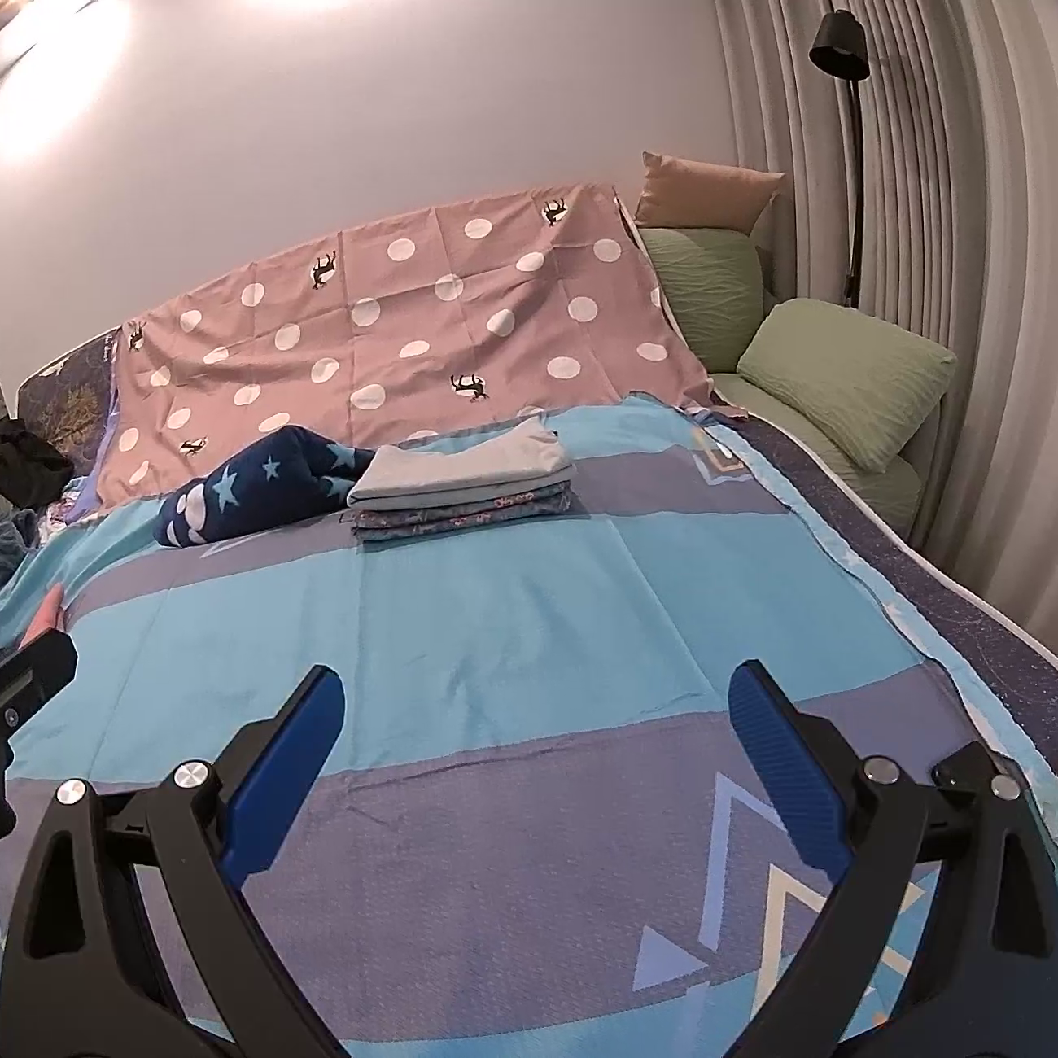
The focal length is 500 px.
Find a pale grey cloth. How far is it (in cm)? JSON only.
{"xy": [526, 456], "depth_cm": 52.1}
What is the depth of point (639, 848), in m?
0.22
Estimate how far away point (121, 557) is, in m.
0.63
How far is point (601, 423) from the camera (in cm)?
76.4
